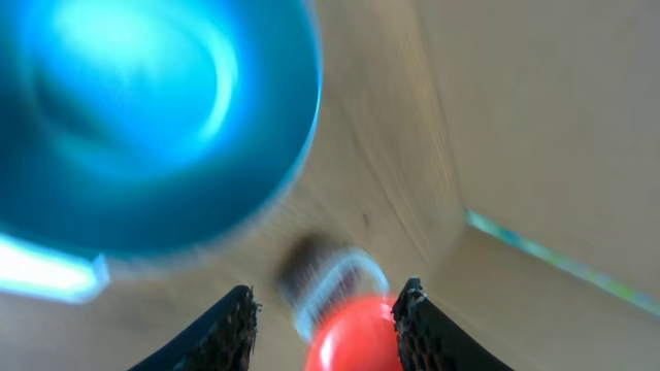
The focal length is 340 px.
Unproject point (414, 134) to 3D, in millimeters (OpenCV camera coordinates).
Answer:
(126, -80, 516)

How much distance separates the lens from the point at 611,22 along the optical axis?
0.962 ft

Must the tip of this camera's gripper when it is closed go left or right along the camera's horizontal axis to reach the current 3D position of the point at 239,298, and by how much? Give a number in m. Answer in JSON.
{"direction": "left", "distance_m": 0.022}

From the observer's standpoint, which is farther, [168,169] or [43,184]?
[168,169]

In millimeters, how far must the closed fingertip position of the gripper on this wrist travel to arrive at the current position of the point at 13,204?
137

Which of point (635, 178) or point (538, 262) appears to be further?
point (538, 262)

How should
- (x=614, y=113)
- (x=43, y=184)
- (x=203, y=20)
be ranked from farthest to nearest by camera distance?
(x=614, y=113), (x=203, y=20), (x=43, y=184)

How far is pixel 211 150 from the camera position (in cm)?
23.3

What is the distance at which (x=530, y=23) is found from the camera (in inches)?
13.32

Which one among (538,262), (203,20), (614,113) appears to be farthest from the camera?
(538,262)

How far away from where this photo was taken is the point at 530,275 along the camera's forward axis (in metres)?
0.80

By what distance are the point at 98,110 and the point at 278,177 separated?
0.11 meters

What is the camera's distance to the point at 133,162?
8.18 inches

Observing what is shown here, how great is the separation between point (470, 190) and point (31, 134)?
0.74 metres

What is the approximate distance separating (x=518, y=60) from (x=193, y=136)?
365 millimetres

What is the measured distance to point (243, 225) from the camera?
8.18 inches

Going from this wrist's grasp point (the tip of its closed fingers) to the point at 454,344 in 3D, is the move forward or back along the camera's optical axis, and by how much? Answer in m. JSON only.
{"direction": "back", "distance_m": 0.033}

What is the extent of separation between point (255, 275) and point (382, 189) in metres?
0.23

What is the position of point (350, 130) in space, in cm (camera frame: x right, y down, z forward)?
(2.2, -6.8, 40.6)

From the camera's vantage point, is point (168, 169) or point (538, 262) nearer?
point (168, 169)

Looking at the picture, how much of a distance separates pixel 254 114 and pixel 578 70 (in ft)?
1.12

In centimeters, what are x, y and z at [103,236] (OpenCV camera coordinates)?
(-11.5, 2.5, 16.7)

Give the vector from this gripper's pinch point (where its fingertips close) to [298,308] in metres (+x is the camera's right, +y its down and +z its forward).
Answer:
(-0.036, 0.101, 0.273)

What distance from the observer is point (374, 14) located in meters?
0.36

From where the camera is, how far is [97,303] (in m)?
0.27

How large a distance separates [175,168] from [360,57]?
0.24 meters

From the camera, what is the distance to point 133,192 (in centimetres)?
20.3
